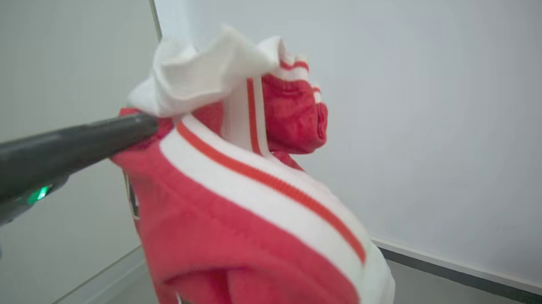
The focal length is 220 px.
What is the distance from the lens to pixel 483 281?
1.632ft

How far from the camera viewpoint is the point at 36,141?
0.224 feet

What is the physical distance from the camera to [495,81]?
39.3 cm

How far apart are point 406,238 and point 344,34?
591 mm

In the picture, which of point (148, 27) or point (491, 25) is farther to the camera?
point (148, 27)

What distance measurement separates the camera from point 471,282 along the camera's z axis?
0.51 meters

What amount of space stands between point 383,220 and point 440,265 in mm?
187

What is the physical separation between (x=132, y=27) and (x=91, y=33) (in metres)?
0.12

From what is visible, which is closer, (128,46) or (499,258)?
(499,258)

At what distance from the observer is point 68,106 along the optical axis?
0.53 metres

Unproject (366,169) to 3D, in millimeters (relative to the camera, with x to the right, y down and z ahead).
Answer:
(273, 50, 604)

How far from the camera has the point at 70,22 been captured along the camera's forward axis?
522mm

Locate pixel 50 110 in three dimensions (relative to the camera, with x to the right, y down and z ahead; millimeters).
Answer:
(-534, -101, 501)

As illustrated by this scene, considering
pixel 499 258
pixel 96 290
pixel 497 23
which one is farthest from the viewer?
pixel 96 290

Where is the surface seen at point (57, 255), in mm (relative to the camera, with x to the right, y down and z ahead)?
(-565, 271, 517)

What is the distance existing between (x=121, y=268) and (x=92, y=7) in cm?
76.8

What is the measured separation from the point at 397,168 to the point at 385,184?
0.198 feet

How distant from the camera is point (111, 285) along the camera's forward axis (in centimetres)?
62.3

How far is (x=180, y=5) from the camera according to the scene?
2.644 feet

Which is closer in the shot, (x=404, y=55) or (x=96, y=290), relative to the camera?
(x=404, y=55)

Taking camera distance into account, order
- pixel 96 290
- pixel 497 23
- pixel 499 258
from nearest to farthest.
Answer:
pixel 497 23, pixel 499 258, pixel 96 290

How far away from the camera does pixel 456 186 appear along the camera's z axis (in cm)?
48.5

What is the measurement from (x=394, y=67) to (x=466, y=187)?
0.33 metres
